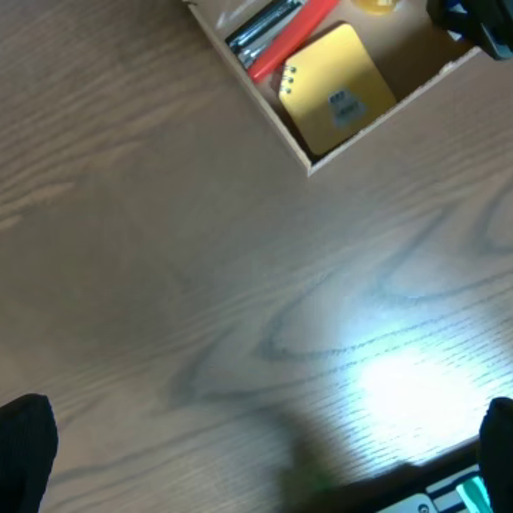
In reality, the yellow notepad is 77 millimeters wide.
The yellow notepad sits 375 millimeters from the camera.
